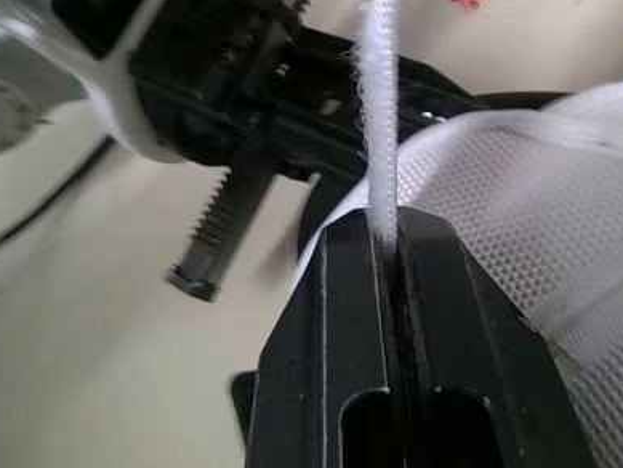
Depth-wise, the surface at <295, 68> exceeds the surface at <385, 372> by 88 mm.
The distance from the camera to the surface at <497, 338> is 66 mm.
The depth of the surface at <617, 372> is 76 mm.
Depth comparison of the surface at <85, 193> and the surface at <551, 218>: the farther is the surface at <85, 193>.
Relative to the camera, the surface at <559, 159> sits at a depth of 105 mm.
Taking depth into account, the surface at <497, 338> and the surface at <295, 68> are 102 mm apart.
